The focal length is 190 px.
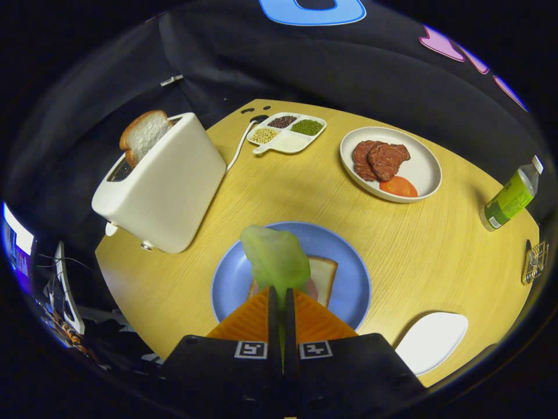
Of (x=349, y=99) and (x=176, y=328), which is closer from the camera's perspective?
(x=176, y=328)

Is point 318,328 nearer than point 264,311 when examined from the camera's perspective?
Yes

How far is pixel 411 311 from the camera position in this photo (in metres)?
0.173

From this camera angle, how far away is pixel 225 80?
1.949ft

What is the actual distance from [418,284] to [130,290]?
50.3cm

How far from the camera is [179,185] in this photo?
25.1 cm

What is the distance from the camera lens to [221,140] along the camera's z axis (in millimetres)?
458

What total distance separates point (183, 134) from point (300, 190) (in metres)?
0.217

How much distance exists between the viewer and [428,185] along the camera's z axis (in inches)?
10.51

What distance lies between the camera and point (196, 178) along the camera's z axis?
0.930ft

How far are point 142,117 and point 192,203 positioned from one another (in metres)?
0.178

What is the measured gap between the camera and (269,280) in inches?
5.91

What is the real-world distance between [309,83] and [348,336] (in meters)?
0.649

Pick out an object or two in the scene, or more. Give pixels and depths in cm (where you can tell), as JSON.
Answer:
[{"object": "white plate", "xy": [422, 169], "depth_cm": 29.1}, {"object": "pale green lettuce leaf", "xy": [275, 256]}, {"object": "green bottle", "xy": [512, 198]}, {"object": "white tray", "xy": [433, 340]}, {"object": "blue plate", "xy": [351, 280], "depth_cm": 21.1}, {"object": "white toaster", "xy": [168, 187], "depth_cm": 23.1}]

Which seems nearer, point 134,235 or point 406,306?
point 406,306

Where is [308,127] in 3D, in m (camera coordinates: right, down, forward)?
(0.067, -0.217, 0.400)

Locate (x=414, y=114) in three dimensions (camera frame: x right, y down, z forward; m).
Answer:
(0.357, -0.296, 0.348)

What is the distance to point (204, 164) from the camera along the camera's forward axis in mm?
296
